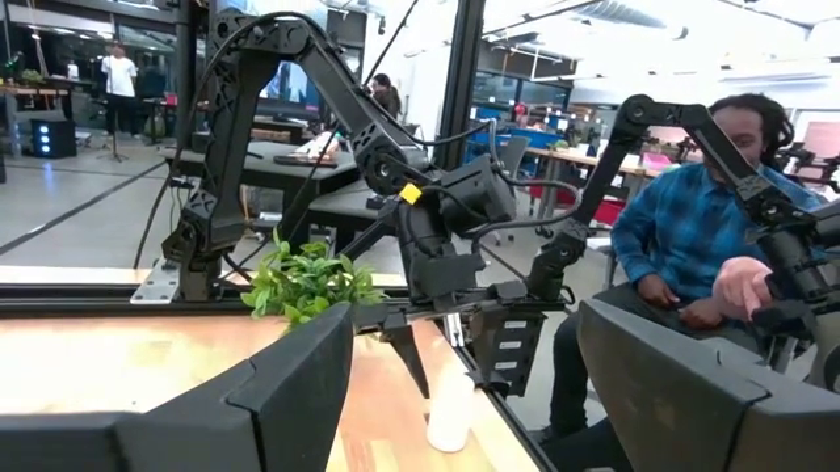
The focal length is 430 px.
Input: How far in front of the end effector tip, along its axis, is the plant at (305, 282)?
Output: About 329 mm along the axis.
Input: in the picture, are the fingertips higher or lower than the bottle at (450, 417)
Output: The fingertips are higher in the picture.
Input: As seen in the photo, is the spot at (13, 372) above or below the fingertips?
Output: In the photo, the spot at (13, 372) is below the fingertips.
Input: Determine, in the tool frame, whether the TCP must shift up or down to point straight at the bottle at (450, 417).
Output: The gripper should go down.
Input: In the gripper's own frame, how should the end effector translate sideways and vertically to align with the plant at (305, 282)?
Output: Shift 142 mm left and 148 mm down.
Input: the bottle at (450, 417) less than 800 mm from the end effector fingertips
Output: yep
